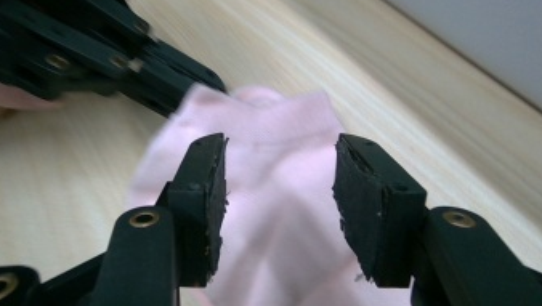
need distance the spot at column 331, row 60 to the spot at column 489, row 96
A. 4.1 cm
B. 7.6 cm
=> B
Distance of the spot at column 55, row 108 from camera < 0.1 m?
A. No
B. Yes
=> A
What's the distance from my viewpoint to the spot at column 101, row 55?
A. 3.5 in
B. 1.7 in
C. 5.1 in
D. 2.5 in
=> C
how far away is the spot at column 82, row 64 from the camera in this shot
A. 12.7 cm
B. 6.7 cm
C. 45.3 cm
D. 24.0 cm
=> A
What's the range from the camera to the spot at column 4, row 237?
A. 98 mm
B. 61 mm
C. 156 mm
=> C
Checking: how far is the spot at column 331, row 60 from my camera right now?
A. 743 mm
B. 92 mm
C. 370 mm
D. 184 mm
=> D
